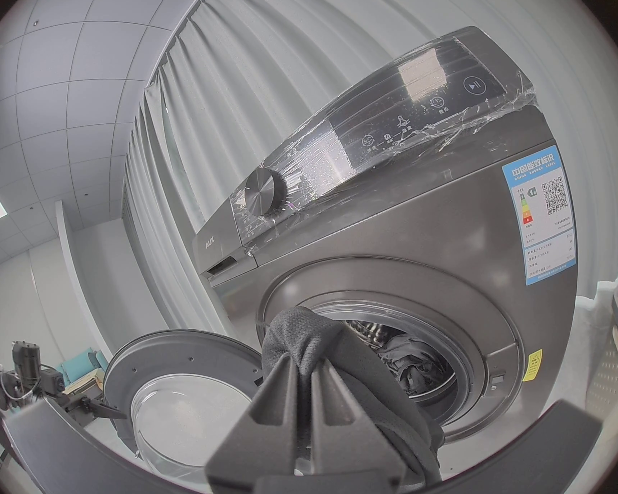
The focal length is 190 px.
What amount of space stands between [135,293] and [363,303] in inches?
173.00

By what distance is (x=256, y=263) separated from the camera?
0.288 m

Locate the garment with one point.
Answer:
[378, 389]

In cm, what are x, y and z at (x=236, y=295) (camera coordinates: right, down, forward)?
(-14.9, 10.0, 36.1)

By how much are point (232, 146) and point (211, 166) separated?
224mm

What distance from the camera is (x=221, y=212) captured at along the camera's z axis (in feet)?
1.007

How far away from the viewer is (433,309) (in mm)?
182

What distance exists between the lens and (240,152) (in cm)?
93.9

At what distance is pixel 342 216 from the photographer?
193 mm

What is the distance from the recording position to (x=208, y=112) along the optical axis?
94.2 centimetres

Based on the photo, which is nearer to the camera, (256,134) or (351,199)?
(351,199)

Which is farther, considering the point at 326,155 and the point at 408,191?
the point at 326,155

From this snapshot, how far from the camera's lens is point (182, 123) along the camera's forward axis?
109.4 centimetres

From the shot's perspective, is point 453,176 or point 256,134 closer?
point 453,176

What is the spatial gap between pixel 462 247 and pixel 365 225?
95 mm

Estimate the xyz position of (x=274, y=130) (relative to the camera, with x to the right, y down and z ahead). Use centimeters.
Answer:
(-16.5, -58.1, 83.6)

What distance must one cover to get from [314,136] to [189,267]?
1.462 metres

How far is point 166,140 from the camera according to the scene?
46.47 inches
